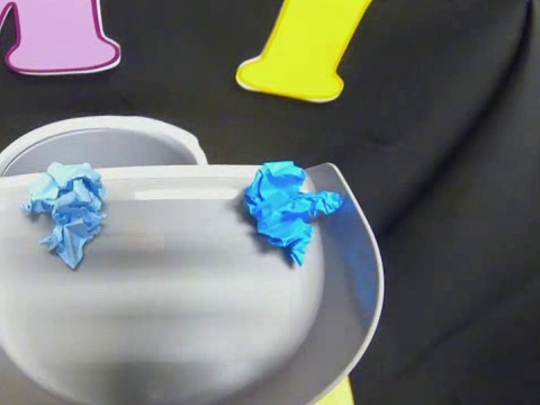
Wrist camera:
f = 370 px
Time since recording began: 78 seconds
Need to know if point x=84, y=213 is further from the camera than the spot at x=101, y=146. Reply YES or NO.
NO.
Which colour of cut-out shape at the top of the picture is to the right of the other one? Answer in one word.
Yellow
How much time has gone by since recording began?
78 seconds have gone by since recording began.
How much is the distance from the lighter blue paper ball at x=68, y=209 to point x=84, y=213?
9 mm.
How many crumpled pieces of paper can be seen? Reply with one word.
Two
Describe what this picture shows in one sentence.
Two crumpled blue papers, one lighter than the other, are seen with a pale grey plastic dustpan-like object against black fabric, with purple and yellow cut-out shapes near the top.
